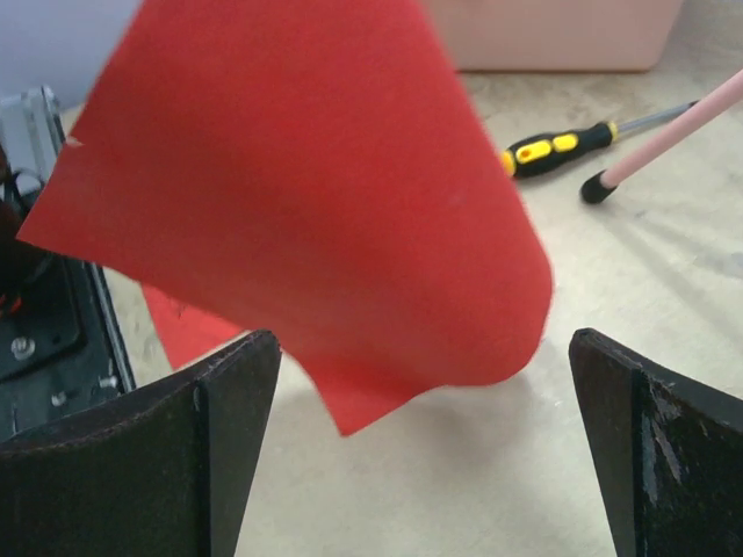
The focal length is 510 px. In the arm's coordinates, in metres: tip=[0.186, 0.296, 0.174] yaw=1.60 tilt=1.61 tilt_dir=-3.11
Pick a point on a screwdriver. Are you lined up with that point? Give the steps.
Screwdriver: pixel (545, 151)
Where the gripper would land if lowered straight down: (456, 508)
Gap right in the image ≈ 0.080 m
Gap up in the image ≈ 0.253 m
Image right, in the arm's axes = (cos(yaw), sin(yaw)) = (cos(1.60), sin(1.60)) = (-0.029, 1.000)
Image up, in the arm's axes = (-sin(yaw), cos(yaw)) = (-1.000, -0.029)
Move = gap right * image right + gap up * image up = 0.080 * (-0.029, 1.000) + 0.253 * (-1.000, -0.029) = (-0.255, 0.073) m
Target = tip + move = (0.186, 0.296) + (-0.255, 0.073) = (-0.069, 0.369) m
Distance to move = sqrt((-0.255)^2 + 0.073^2) = 0.265 m
Lined up (within 0.02 m)? 0.265 >= 0.02, so no
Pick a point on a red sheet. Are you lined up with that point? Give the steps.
Red sheet: pixel (278, 179)
Where the gripper would land if lowered straight down: (456, 508)
Gap right in the image ≈ -0.044 m
Gap up in the image ≈ 0.042 m
Image right, in the arm's axes = (cos(yaw), sin(yaw)) = (cos(1.60), sin(1.60)) = (-0.029, 1.000)
Image up, in the arm's axes = (-sin(yaw), cos(yaw)) = (-1.000, -0.029)
Move = gap right * image right + gap up * image up = -0.044 * (-0.029, 1.000) + 0.042 * (-1.000, -0.029) = (-0.041, -0.045) m
Target = tip + move = (0.186, 0.296) + (-0.041, -0.045) = (0.145, 0.251) m
Distance to move = sqrt((-0.041)^2 + (-0.045)^2) = 0.061 m
Lined up (within 0.02 m)? 0.061 >= 0.02, so no
